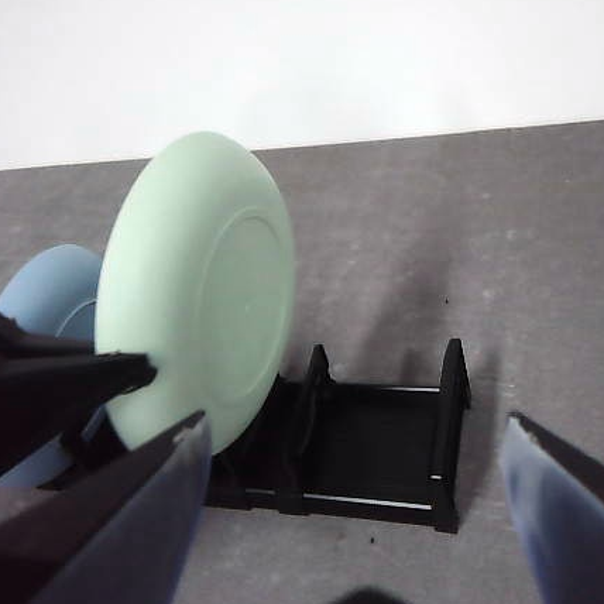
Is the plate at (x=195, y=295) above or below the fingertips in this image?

The plate at (x=195, y=295) appears above the fingertips in the image.

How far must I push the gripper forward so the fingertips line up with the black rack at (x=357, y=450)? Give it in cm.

About 32.4 cm along the axis.

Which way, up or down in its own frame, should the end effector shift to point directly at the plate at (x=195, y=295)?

Shift down.

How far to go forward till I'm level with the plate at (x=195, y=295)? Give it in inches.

About 8.1 in along the axis.

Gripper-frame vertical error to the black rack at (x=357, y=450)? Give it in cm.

Shift 22.7 cm down.

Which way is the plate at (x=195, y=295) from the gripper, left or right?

For the plate at (x=195, y=295), it's left.

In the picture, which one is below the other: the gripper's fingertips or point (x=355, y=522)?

Point (x=355, y=522) appears below the gripper's fingertips in the picture.

